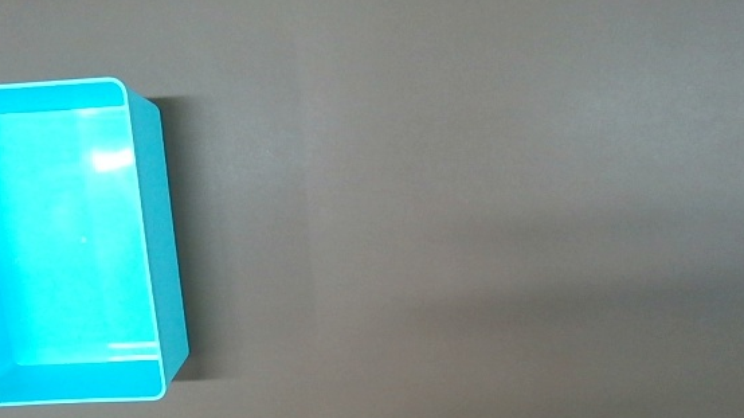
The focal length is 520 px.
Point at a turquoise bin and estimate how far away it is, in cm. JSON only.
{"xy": [58, 295], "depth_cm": 62.6}
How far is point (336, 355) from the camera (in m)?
0.634
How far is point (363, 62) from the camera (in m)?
0.569
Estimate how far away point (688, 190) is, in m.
0.589
